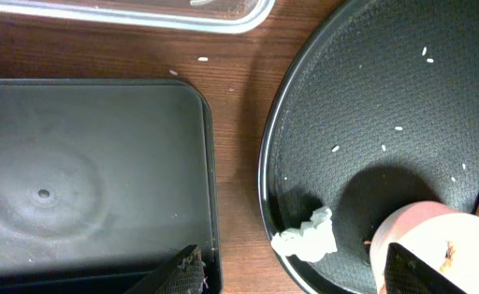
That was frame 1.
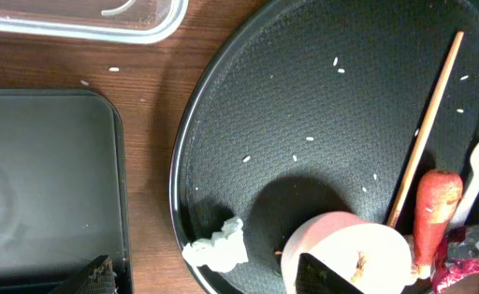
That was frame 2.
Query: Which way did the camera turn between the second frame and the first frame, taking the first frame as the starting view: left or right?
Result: right
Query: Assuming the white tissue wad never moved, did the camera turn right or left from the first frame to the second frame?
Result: right
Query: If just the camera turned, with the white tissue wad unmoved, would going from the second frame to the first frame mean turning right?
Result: no
